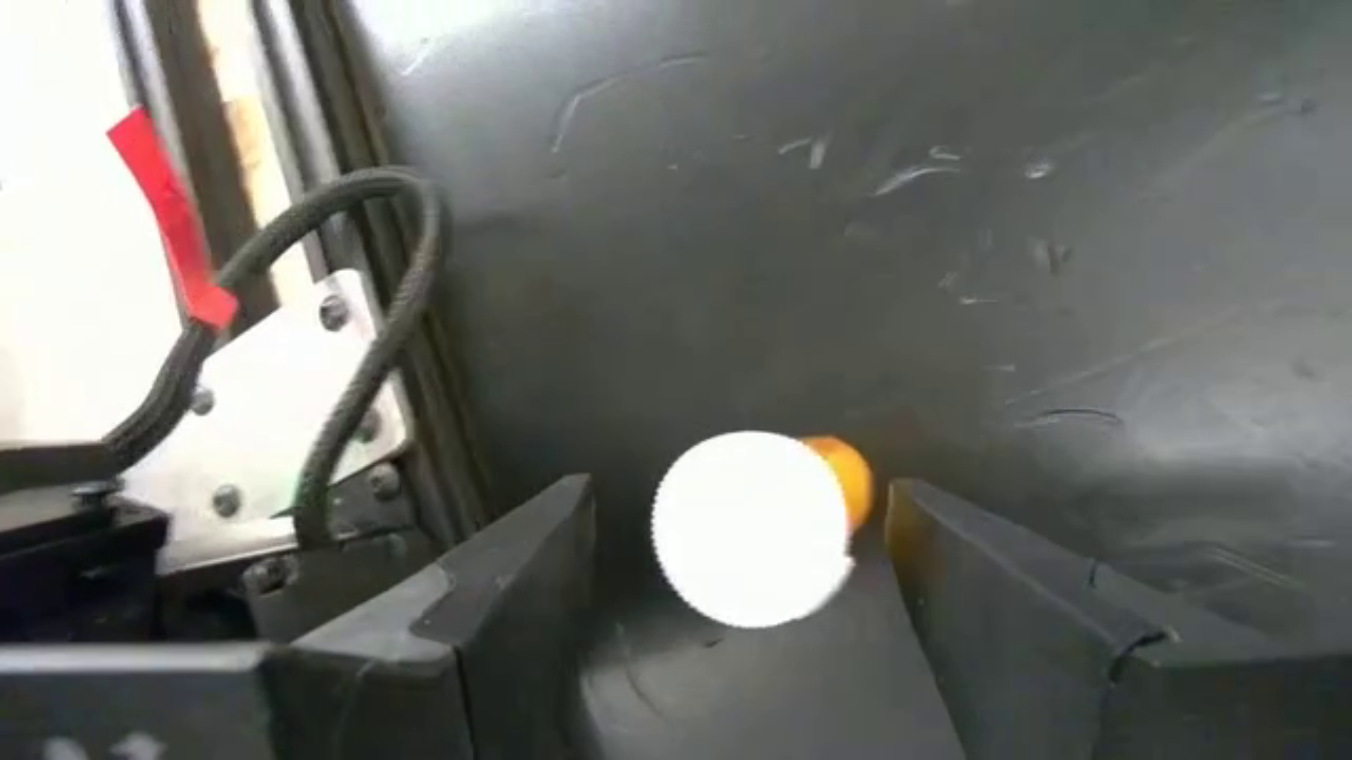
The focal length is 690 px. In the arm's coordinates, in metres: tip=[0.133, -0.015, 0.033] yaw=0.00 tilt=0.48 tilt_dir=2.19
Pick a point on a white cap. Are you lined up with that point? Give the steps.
White cap: at (750, 530)
Where the gripper would land: (745, 505)
Gap right in the image ≈ 0.002 m
Gap up in the image ≈ -0.003 m
Image right, in the arm's axes = (cos(yaw), sin(yaw)) = (cos(0.00), sin(0.00)) = (1.000, 0.000)
Image up, in the arm's axes = (-sin(yaw), cos(yaw)) = (0.000, 1.000)
Move = gap right * image right + gap up * image up = 0.002 * (1.000, 0.000) + (-0.003) * (0.000, 1.000) = (0.002, -0.003) m
New position = tip + move = (0.133, -0.015) + (0.002, -0.003) = (0.135, -0.018) m
Distance to move = sqrt(0.002^2 + (-0.003)^2) = 0.004 m
Lined up (within 0.02 m)? 0.004 < 0.02, so yes
